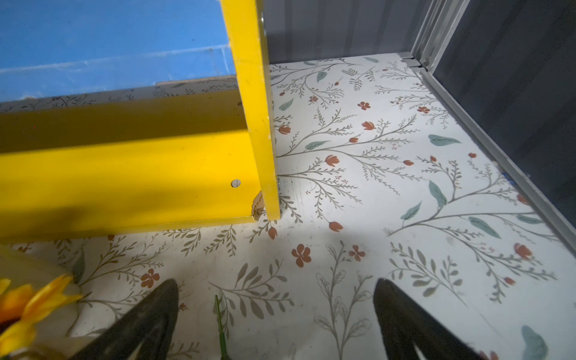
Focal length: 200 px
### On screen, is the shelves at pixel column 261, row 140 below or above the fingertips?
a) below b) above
b

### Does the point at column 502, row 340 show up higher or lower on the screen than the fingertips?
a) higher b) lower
b

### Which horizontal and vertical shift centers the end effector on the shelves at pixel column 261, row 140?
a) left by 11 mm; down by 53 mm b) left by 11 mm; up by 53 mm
b

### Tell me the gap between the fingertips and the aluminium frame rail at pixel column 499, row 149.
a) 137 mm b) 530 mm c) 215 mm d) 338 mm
d

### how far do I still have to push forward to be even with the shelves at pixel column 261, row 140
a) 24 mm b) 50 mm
b

